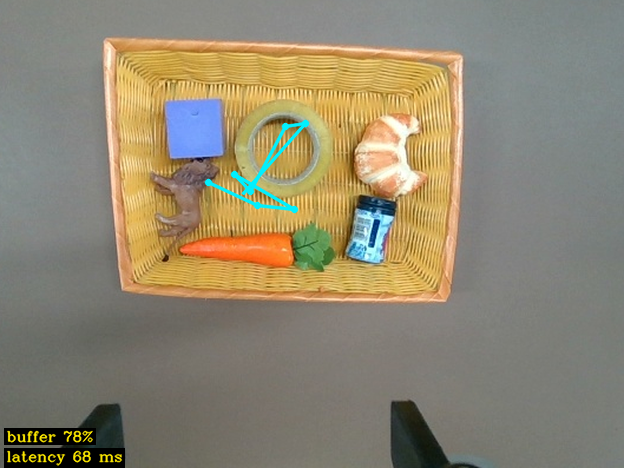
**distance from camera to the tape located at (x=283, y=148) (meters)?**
Estimated at 0.567 m.

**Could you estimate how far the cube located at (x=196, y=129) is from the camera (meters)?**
The camera is 0.497 m from the cube located at (x=196, y=129).

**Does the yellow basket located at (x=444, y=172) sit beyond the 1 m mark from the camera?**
nope

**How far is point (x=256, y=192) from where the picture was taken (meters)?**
Looks like 0.572 m.

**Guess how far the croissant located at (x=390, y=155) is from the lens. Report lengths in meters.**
Somewhere near 0.533 m.

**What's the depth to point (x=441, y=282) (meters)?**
It's roughly 0.548 m from the lens.

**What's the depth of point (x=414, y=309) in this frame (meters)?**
It's about 0.615 m away.

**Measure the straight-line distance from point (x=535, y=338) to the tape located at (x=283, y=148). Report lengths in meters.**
Estimated: 0.428 m.

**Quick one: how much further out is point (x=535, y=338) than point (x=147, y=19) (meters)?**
Roughly 0.101 m farther from the camera.

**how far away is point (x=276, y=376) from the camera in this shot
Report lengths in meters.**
The depth is 0.614 m.

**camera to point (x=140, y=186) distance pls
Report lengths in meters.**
The camera is 0.532 m from point (x=140, y=186).

